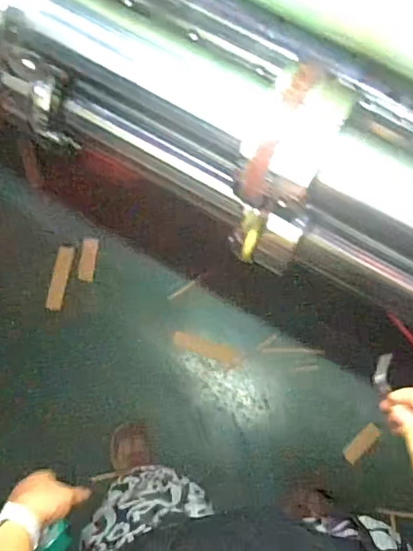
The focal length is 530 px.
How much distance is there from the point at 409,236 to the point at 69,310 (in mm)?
1073

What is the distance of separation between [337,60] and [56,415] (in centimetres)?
112.0

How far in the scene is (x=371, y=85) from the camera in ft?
2.210

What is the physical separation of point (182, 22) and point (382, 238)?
1.306 feet

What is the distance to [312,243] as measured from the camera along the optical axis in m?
0.642

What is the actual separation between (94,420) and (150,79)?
105.1 centimetres

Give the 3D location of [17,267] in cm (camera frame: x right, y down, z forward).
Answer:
(-54.6, -1.3, 156.1)

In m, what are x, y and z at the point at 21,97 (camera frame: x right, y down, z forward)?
(-0.225, -0.210, 0.687)

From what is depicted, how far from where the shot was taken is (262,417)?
1.353 m

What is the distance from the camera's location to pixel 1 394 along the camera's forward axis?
143.4 cm

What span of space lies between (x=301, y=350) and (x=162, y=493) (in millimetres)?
787

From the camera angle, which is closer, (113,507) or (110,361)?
(113,507)

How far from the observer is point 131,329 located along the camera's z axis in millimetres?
1435

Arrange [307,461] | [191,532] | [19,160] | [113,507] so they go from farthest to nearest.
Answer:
[19,160] → [307,461] → [113,507] → [191,532]

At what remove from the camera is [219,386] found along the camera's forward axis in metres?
1.364

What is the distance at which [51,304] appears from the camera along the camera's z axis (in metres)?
1.413

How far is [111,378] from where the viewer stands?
55.28 inches

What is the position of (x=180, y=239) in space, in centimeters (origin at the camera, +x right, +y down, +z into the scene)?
(-7.0, -8.7, 148.7)

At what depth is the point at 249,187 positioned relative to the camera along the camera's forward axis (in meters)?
0.498

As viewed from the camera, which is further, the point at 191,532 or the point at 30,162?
the point at 30,162

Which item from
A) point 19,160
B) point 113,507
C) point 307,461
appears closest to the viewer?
point 113,507

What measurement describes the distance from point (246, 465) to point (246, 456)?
0.078 ft

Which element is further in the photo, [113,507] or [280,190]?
[113,507]
